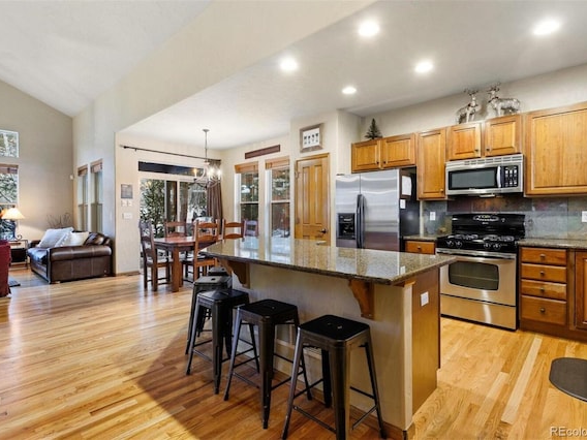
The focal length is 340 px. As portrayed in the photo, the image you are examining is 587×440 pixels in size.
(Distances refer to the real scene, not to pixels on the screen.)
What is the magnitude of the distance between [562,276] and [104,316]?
4758mm

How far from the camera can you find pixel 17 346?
3007 millimetres

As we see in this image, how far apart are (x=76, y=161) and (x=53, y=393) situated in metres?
7.55

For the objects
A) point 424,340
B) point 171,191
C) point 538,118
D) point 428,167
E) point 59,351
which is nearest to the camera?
point 424,340

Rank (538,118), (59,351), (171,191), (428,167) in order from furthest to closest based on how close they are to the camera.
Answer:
(171,191) → (428,167) → (538,118) → (59,351)

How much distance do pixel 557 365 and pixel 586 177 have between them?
2808 millimetres

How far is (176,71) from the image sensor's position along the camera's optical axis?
448 cm

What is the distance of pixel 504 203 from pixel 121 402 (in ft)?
13.8

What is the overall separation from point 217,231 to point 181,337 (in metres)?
2.57

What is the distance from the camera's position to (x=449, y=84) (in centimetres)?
383

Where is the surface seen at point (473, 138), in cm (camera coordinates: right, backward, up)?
(203, -384, 92)

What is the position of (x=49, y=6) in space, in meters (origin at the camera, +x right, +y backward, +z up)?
(-3.26, -4.39, 2.84)

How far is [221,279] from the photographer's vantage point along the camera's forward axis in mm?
2924

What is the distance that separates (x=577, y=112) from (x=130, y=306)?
535cm

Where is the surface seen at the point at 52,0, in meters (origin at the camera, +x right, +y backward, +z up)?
(-3.10, -4.24, 2.82)

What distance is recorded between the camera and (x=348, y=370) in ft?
5.26

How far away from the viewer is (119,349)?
293cm

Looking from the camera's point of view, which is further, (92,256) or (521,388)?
(92,256)

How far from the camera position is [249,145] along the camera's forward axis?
7.12 metres

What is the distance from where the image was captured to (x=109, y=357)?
2767 millimetres

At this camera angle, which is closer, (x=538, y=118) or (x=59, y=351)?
(x=59, y=351)

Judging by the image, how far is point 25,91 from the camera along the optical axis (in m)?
7.62
